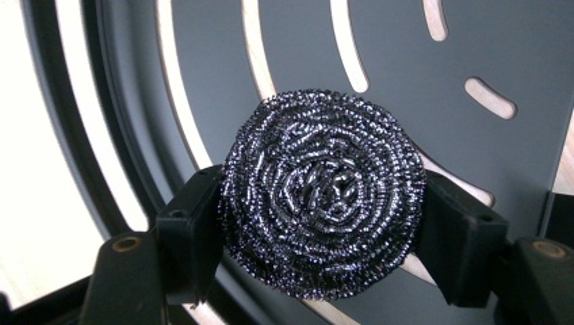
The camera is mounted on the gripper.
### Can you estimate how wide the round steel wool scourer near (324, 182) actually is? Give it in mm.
46 millimeters

